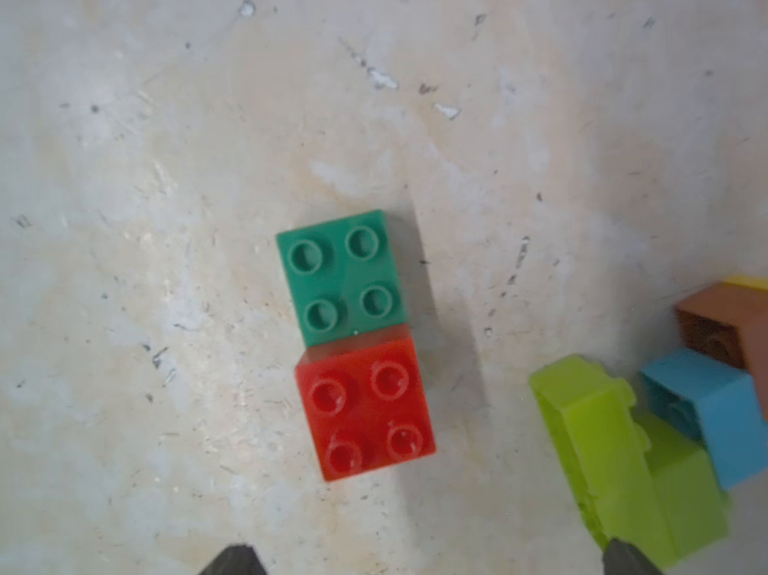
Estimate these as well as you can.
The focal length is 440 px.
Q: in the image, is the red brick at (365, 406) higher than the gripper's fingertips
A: yes
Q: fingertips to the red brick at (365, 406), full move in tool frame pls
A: left 0.018 meters, up 0.014 meters, forward 0.029 meters
